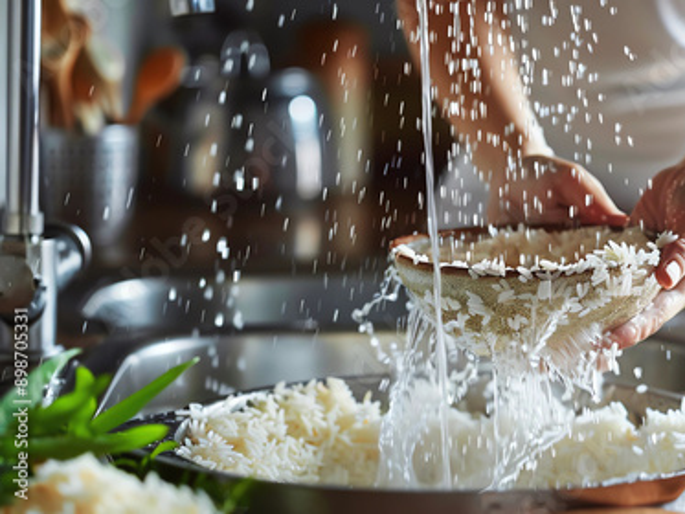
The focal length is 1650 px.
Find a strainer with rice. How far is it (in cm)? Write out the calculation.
Location: (535, 289)
Endpoints: (399, 278), (656, 292)
Apparent size = sqrt((656 - 399)^2 + (292 - 278)^2) = 257 px
True size ≈ 17.0 cm
Depth = focal length * true size / apparent size = 1650 * 17.0 / 257 = 109.1 cm
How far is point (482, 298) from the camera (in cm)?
106.9
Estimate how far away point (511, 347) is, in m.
1.113
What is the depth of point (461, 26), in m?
1.473
